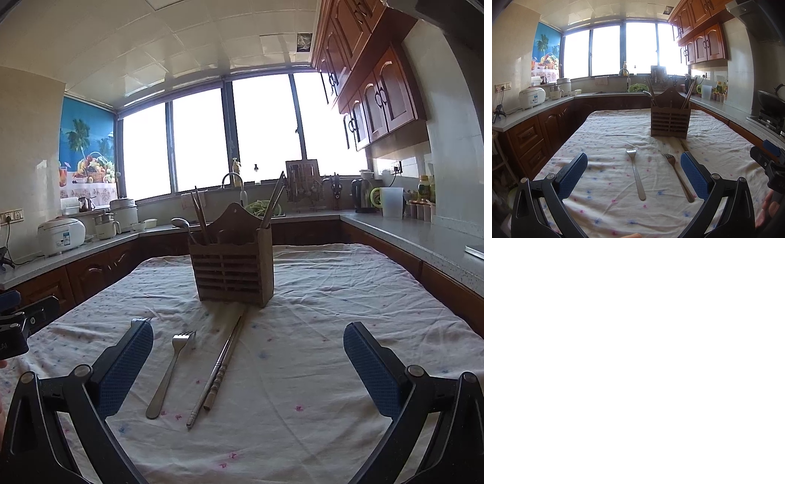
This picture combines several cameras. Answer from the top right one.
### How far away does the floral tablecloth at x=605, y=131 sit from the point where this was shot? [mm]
462 millimetres or so.

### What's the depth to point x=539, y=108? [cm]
Approximately 83.0 centimetres.

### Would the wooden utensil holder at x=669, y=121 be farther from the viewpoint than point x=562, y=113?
no

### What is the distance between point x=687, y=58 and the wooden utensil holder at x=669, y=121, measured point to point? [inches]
It's about 63.7 inches.

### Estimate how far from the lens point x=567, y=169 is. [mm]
72 millimetres, roughly.

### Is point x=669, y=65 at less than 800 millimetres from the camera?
no

